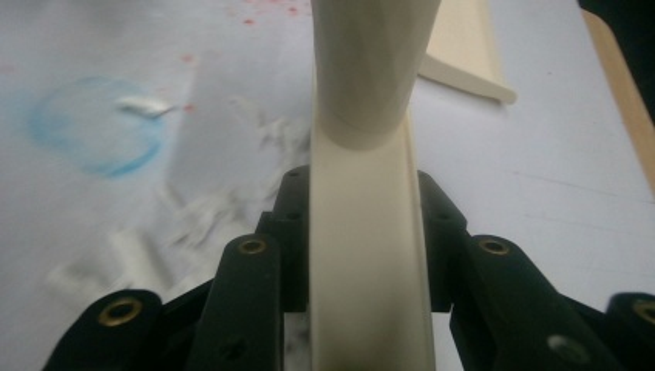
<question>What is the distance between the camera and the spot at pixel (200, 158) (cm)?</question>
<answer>15.1 cm.</answer>
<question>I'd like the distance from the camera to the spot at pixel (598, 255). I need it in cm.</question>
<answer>22.4 cm.</answer>
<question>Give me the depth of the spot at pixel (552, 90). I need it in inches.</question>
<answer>11.0 in.</answer>
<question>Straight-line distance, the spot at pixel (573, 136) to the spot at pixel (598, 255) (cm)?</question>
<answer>9.7 cm.</answer>
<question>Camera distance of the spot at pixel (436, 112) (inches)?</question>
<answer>8.6 in.</answer>
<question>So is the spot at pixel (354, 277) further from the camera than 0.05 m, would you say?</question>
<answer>Yes.</answer>
